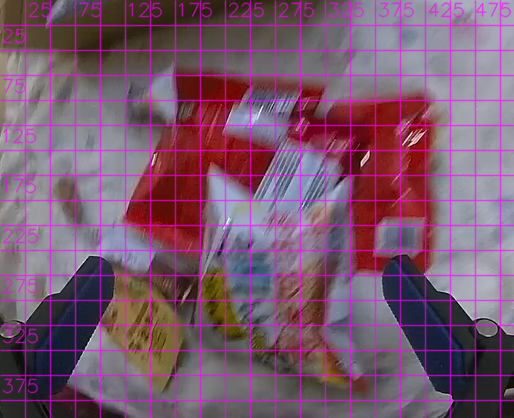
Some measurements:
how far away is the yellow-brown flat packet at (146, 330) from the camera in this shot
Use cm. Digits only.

20.0

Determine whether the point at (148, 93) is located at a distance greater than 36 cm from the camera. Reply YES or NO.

NO

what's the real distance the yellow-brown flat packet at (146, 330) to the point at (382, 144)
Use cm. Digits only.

18.2

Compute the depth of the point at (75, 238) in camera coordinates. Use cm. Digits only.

25.9

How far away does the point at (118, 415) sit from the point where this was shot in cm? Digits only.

23.0

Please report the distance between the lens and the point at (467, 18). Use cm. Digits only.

14.3

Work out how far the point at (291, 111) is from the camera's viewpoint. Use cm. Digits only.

18.2

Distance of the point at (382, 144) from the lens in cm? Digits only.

16.3

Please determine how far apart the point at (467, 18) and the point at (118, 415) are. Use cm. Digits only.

38.9

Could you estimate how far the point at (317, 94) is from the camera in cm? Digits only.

18.4

